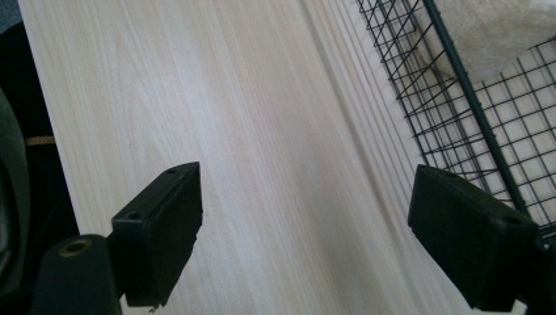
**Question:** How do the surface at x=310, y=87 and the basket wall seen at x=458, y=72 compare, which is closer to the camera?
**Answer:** The basket wall seen at x=458, y=72, by the look of it.

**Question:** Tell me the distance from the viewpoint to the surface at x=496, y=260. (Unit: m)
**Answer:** Looks like 0.06 m.

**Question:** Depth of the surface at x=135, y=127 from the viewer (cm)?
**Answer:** Roughly 21 cm from the viewpoint.

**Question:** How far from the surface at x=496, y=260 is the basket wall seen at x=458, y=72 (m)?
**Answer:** It comes to 0.08 m.

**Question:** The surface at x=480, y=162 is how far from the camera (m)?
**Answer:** 0.18 m.

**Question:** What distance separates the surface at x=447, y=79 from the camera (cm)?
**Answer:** The depth is 19 cm.

